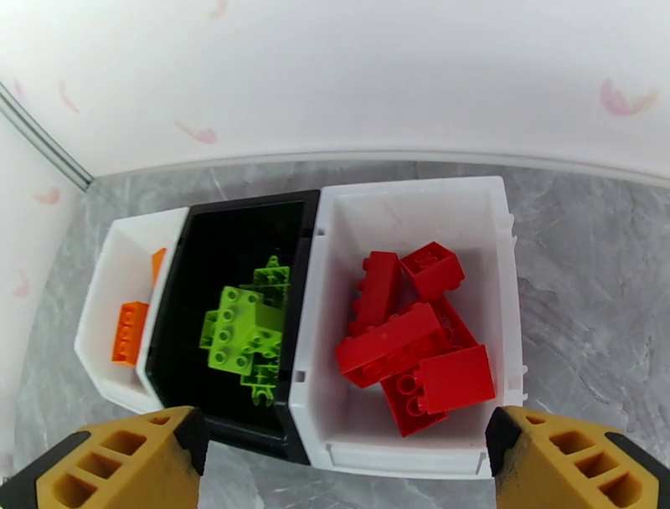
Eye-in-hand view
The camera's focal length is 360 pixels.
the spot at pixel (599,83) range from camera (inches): 7.9
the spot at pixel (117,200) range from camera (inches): 18.6
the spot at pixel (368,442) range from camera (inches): 7.6
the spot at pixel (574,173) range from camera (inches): 10.4
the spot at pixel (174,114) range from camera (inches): 15.0
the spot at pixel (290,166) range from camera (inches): 14.6
